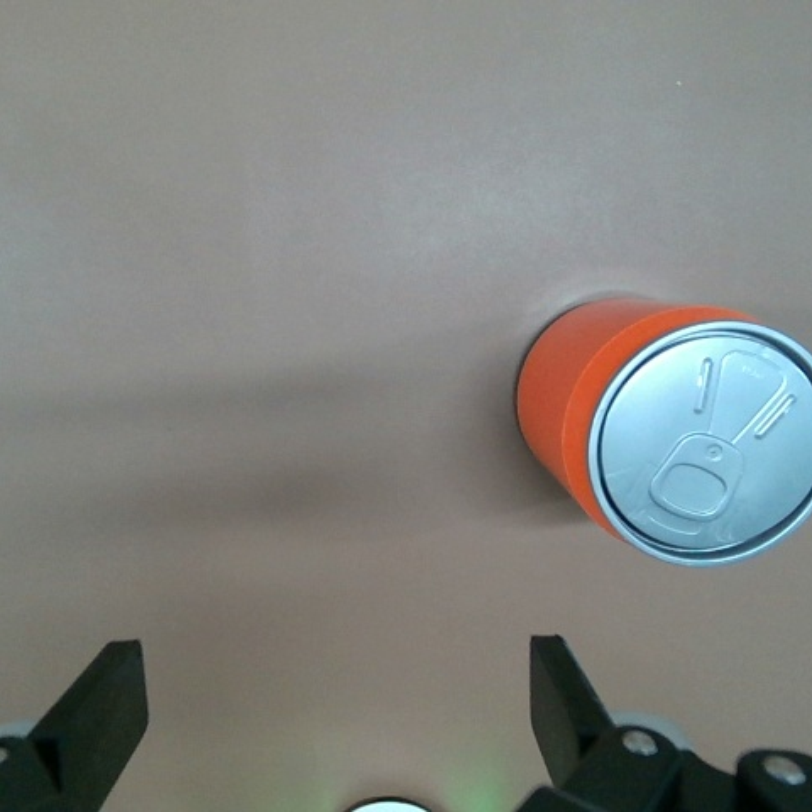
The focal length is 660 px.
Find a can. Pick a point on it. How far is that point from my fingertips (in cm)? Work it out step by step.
Where the fingertips would meet: pixel (338, 647), depth ≈ 16.4 cm
Can: pixel (687, 422), depth ≈ 42.3 cm
Forward = object depth - fingertip depth = 42.3 - 16.4 = 25.9 cm
Right of the fingertips ≈ 20.9 cm
Down from the fingertips ≈ -5.1 cm
Distance = sqrt(forward^2 + right^2 + down^2) = sqrt(25.9^2 + 20.9^2 + (-5.1)^2) = 33.7 cm
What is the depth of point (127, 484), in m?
0.65
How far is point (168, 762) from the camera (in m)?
0.72
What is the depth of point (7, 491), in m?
0.66
